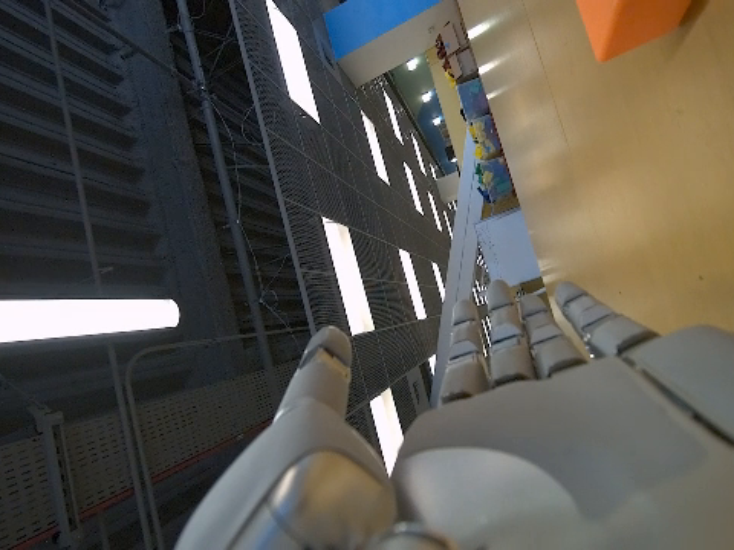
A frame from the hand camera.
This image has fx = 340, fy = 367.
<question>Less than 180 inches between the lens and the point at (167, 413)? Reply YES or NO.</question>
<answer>YES</answer>
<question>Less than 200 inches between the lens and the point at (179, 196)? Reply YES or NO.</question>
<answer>YES</answer>
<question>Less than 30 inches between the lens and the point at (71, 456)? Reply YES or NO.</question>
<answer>NO</answer>
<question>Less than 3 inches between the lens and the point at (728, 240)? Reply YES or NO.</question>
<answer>NO</answer>
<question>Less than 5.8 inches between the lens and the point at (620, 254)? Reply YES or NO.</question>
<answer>NO</answer>
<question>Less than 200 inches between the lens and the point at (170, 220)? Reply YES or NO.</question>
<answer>YES</answer>
